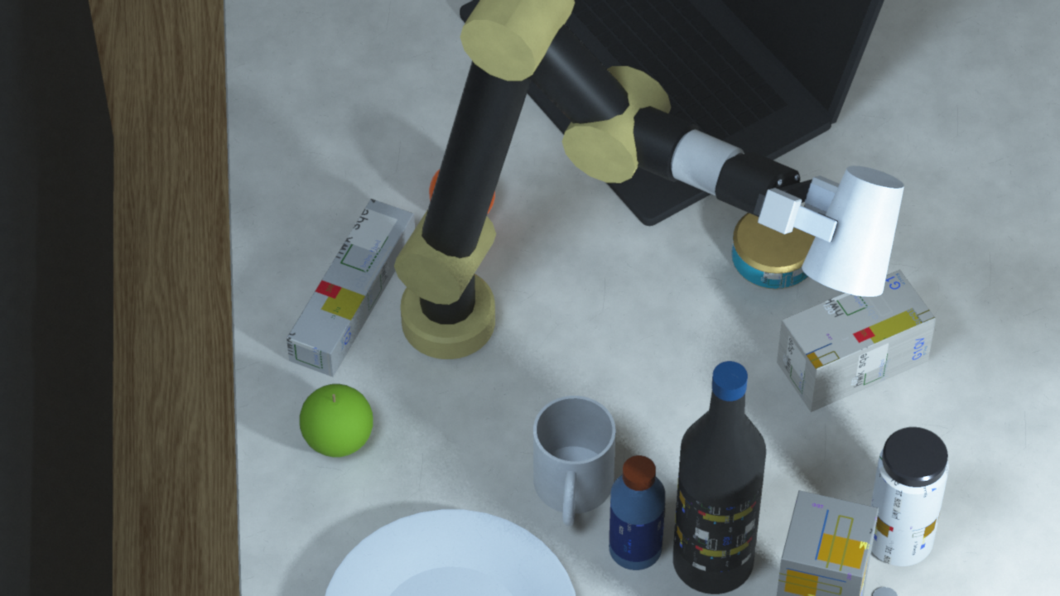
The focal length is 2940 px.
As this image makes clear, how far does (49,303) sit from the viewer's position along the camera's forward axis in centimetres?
318.2

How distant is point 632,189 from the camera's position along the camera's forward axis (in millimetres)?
2987

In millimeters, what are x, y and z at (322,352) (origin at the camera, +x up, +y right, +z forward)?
(-52, -200, 2836)

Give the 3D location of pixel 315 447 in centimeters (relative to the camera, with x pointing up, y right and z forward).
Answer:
(-14.1, -20.3, 277.9)

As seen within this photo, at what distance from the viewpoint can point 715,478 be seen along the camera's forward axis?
101.01 inches

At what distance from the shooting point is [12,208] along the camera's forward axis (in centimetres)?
292.1

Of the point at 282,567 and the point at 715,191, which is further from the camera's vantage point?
the point at 282,567

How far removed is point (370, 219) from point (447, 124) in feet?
0.581

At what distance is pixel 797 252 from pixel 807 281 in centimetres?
3.8

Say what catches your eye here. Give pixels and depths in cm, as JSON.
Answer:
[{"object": "mug", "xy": [574, 455], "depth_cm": 280.5}, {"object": "box", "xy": [349, 288], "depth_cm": 287.8}]

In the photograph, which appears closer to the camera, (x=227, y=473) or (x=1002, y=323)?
(x=1002, y=323)

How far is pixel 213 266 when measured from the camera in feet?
12.935

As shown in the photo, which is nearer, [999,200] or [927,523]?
[927,523]

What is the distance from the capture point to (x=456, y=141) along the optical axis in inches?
103.22

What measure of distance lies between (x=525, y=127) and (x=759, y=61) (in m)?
0.259

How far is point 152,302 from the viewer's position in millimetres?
3908

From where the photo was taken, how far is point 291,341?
2.845 meters

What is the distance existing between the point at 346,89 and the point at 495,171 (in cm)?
47.0
